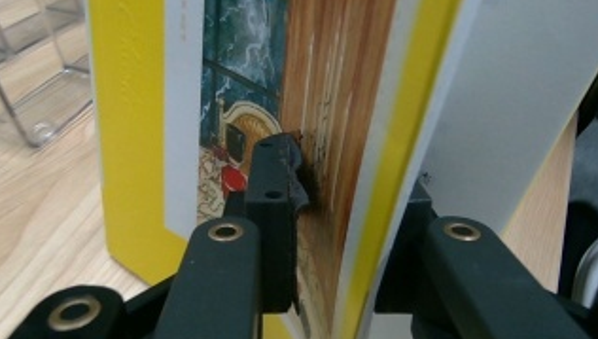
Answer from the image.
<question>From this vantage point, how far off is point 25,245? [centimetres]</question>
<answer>19.5</answer>
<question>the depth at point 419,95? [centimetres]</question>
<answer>6.4</answer>
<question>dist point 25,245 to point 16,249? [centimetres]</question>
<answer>0.4</answer>
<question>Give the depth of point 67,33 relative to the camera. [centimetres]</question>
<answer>34.1</answer>
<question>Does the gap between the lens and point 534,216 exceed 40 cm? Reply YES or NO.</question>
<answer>NO</answer>
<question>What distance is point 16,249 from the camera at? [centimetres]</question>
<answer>19.4</answer>
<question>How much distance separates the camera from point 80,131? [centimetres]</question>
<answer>25.9</answer>
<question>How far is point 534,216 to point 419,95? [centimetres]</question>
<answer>20.2</answer>
